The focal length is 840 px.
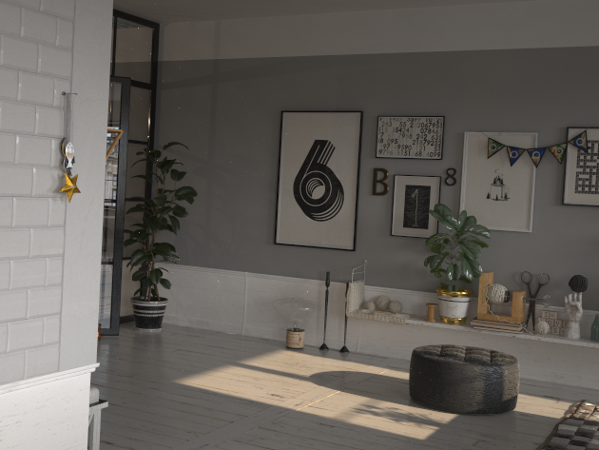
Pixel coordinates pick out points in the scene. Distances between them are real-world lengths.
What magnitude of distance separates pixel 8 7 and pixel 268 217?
4920 mm

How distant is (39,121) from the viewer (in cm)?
325

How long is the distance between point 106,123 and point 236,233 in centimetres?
447

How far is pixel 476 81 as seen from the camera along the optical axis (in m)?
6.96

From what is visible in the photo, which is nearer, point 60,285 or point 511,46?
point 60,285

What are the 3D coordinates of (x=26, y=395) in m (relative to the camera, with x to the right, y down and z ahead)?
(-1.09, 0.68, 3.32)

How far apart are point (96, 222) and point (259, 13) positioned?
4.58 m

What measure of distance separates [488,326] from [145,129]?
12.7 ft

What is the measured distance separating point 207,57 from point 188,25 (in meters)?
0.41

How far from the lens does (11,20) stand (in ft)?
10.1

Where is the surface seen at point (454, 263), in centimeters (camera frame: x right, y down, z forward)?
(128, 32, 707)

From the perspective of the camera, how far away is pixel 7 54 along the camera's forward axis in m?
3.08

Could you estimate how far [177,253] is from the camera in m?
7.78

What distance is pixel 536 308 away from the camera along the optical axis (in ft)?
22.2

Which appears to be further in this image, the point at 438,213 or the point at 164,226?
the point at 164,226

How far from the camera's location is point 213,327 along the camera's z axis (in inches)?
321

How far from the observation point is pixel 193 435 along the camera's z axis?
4694 mm

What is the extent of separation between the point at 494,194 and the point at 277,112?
217cm

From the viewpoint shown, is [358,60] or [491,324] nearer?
[491,324]

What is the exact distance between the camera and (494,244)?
6.91m

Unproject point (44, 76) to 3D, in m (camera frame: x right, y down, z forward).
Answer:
(-1.00, -0.58, 3.26)

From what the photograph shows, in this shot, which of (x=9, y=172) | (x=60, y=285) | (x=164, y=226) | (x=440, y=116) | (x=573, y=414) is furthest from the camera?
(x=164, y=226)

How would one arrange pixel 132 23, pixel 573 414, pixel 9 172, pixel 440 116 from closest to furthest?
pixel 9 172, pixel 573 414, pixel 440 116, pixel 132 23
